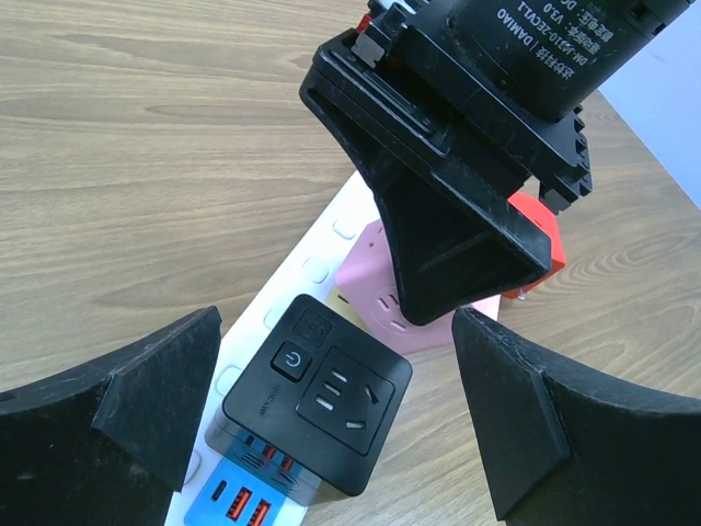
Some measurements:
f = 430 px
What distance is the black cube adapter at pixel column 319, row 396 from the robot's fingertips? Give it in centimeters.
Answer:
3.3
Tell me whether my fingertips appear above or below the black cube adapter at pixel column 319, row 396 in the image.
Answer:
above
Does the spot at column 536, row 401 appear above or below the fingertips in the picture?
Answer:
below
